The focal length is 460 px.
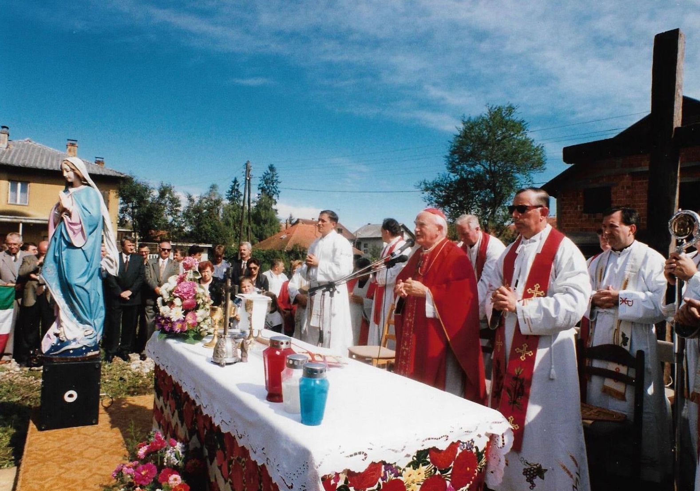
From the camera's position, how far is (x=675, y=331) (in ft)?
9.35

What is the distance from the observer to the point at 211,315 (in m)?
3.84

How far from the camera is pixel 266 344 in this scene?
3.59 m

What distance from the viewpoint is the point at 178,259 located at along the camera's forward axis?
29.9 feet

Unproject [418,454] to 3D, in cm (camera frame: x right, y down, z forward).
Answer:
(28, 87, 192)

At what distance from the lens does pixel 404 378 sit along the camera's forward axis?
2.69 m

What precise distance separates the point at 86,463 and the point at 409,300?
291 cm

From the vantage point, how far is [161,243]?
8.27 metres

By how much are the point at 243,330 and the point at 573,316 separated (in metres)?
2.34

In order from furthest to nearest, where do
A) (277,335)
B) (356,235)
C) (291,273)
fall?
(356,235) → (291,273) → (277,335)

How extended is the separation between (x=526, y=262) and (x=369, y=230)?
75.5 meters

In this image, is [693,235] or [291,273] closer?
[693,235]

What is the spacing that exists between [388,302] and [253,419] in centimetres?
429

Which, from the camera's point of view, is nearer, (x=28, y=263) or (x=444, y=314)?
(x=444, y=314)

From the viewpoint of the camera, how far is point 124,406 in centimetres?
516

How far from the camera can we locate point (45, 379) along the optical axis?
173 inches

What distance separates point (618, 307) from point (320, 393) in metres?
3.15

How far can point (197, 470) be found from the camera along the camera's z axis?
2973mm

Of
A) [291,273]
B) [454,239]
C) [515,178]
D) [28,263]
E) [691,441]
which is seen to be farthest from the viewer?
[515,178]

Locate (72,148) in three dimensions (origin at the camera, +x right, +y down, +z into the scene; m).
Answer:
(-17.38, -6.10, 29.08)

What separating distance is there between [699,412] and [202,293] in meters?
3.38

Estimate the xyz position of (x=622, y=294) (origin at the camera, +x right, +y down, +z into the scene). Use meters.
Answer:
(2.30, 0.41, 3.92)

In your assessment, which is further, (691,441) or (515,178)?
(515,178)
